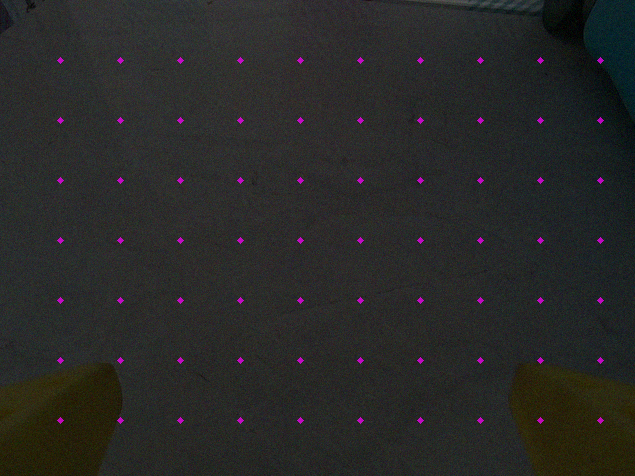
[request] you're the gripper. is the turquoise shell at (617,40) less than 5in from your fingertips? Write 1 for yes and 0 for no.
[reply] 0
